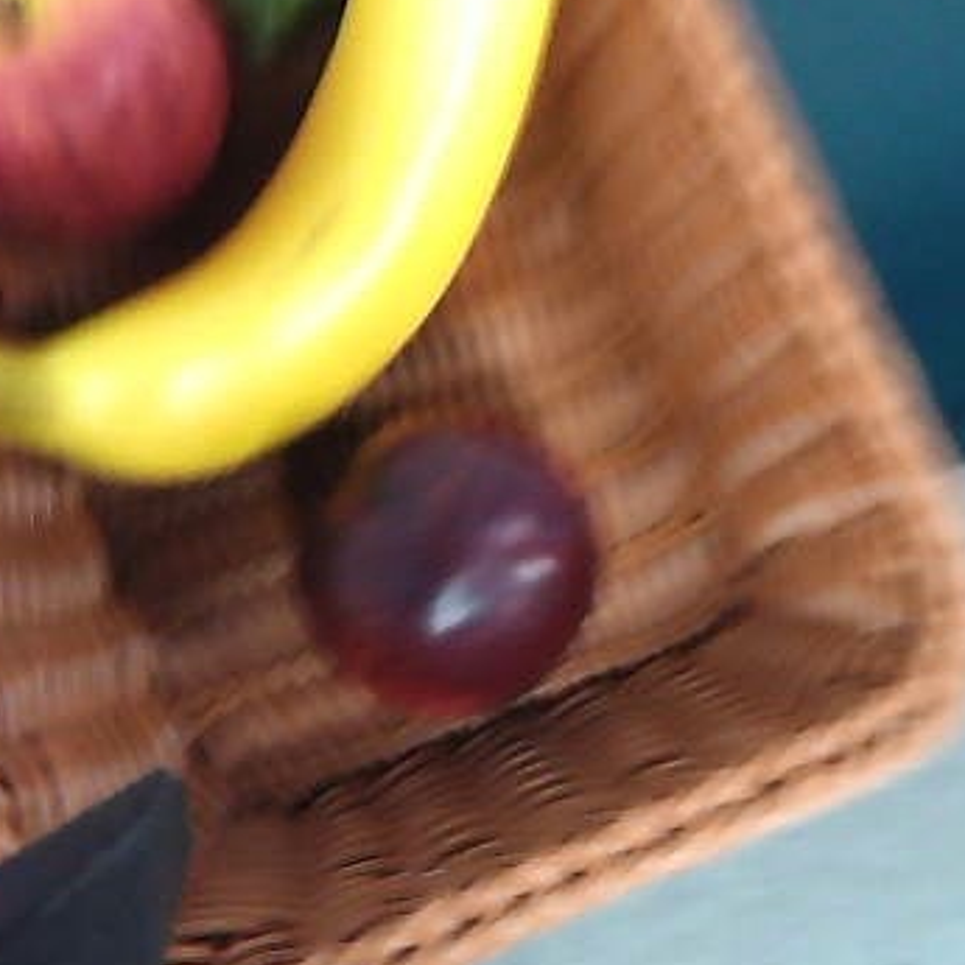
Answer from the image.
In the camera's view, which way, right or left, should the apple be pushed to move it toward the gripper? Right.
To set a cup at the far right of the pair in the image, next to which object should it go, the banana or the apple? The banana.
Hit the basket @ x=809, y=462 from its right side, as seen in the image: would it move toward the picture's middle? Yes.
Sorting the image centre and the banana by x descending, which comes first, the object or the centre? The centre.
